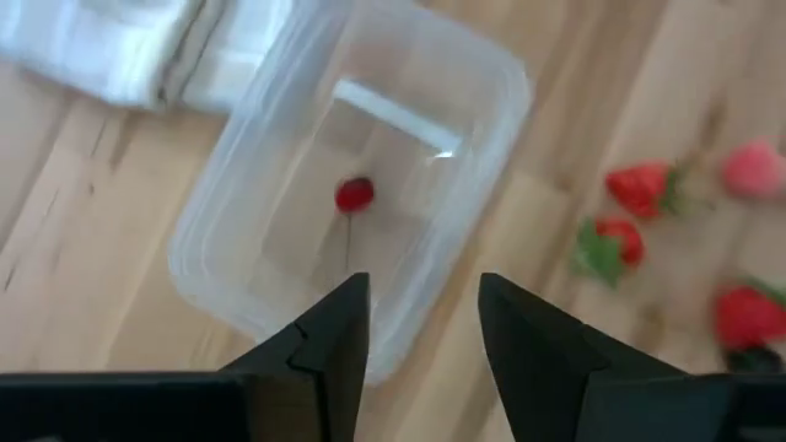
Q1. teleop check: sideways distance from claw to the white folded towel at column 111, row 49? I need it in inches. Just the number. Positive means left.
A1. +6.6

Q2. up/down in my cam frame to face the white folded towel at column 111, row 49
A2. up

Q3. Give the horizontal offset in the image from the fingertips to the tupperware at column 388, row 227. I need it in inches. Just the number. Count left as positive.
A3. +0.6

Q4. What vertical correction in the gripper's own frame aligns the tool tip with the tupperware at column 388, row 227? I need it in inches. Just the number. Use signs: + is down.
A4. +1.1

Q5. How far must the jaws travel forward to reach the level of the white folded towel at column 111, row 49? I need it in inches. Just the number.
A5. 5.5

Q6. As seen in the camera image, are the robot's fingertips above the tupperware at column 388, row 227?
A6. no

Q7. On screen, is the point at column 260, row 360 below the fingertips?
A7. yes

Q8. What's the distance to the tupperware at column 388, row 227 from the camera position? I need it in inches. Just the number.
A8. 9.3

